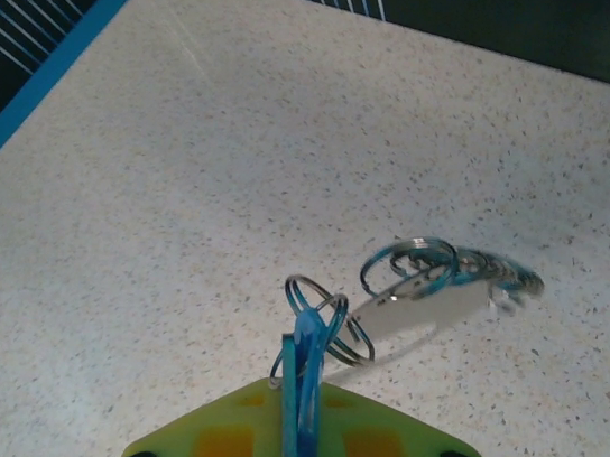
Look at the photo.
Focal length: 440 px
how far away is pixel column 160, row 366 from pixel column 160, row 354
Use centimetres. ~1.0 cm
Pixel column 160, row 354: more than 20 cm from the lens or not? Yes
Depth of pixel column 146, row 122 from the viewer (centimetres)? ~46.3 cm
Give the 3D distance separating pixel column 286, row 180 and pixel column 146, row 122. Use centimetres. ~19.5 cm
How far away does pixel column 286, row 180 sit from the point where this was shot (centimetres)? ~36.6 cm
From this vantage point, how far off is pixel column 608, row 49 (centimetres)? ~28.6 cm
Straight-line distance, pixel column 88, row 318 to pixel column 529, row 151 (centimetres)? ~38.0 cm
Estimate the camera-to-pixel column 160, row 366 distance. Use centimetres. ~33.7 cm
